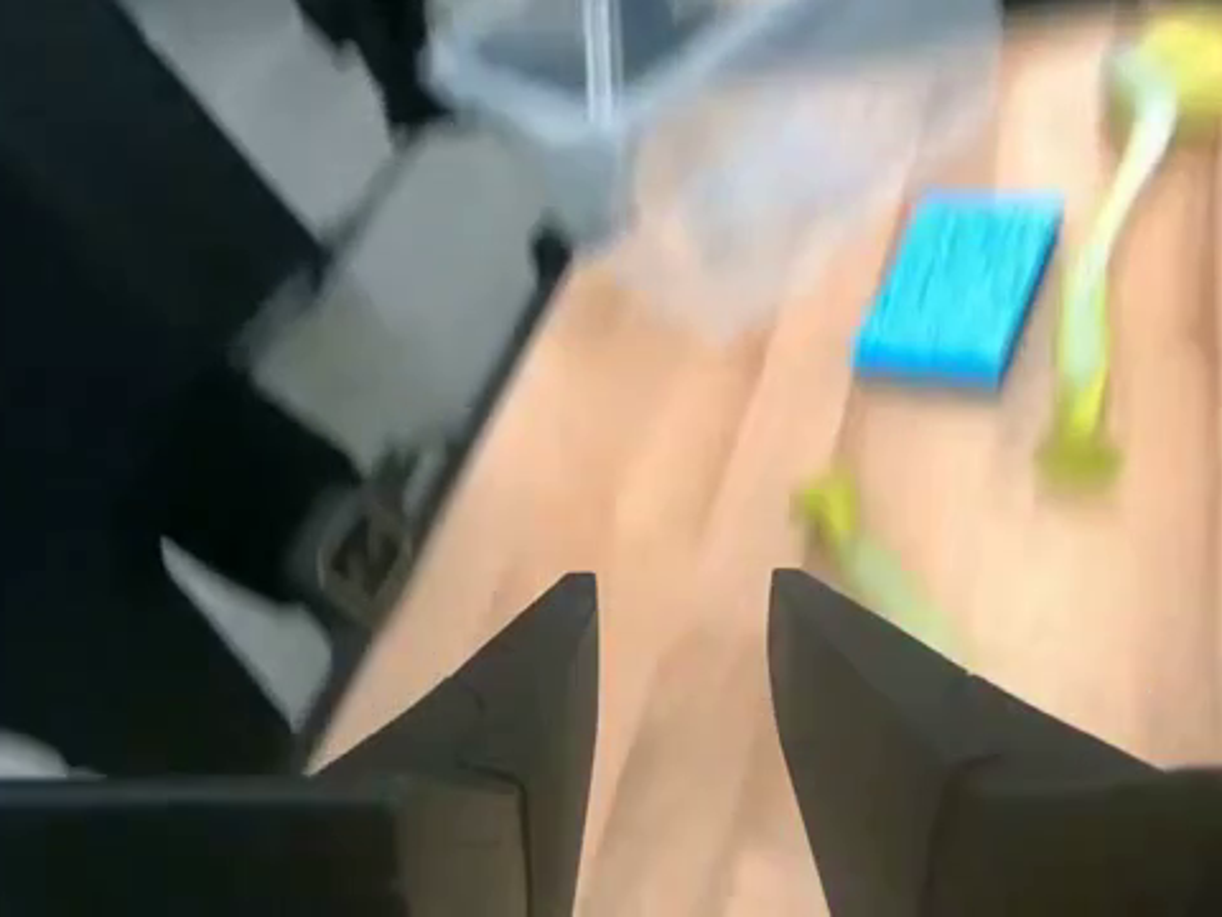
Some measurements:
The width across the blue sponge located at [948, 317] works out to 6.5 cm.
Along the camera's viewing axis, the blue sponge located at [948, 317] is 35.9 cm out.
